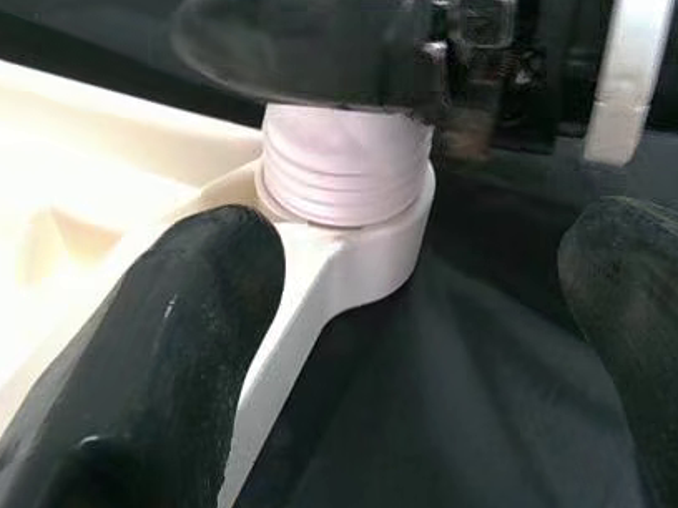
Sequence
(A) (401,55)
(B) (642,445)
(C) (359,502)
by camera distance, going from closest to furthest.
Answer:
(B) (642,445), (A) (401,55), (C) (359,502)

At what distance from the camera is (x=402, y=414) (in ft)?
0.578

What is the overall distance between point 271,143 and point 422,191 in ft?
0.148

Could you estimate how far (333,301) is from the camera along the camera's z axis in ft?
0.613

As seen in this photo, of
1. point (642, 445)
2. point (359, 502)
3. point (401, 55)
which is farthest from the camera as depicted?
point (359, 502)

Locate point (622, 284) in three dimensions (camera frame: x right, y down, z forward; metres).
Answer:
(0.036, 0.004, 0.083)

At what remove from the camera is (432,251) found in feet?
0.704

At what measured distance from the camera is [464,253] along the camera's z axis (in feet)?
0.703

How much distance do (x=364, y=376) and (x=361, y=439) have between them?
19 millimetres

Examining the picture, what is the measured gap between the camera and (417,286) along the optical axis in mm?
206

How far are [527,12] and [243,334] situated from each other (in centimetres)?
8.4

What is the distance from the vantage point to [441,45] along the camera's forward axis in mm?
121

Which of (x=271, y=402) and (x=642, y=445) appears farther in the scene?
(x=271, y=402)

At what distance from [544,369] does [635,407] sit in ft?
0.358

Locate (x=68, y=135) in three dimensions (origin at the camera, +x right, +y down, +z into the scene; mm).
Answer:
(-80, -35, 198)

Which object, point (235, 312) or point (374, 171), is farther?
point (374, 171)

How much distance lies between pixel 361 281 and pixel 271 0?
0.289 feet

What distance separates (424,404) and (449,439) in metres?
0.011

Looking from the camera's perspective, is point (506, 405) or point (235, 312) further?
point (506, 405)

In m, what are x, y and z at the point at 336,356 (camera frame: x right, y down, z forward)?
(0.000, 0.028, 0.190)

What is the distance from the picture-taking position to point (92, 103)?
0.622 feet

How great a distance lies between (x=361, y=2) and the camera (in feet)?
0.394

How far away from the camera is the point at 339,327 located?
197 millimetres
